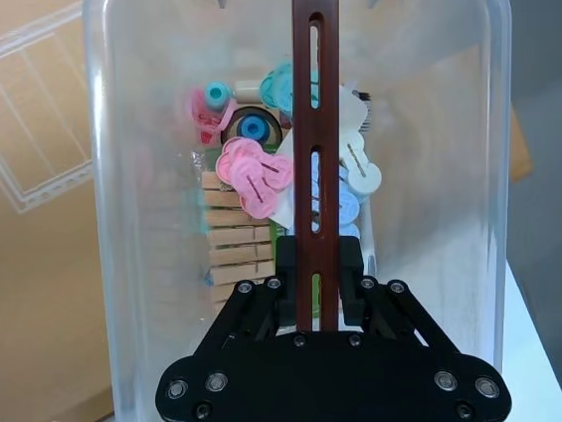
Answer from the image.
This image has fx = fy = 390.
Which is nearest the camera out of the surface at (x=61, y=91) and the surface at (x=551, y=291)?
the surface at (x=61, y=91)

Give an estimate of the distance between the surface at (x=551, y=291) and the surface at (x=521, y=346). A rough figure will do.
80 cm

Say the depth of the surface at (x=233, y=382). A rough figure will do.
11 cm

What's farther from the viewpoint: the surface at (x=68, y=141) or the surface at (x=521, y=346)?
the surface at (x=521, y=346)

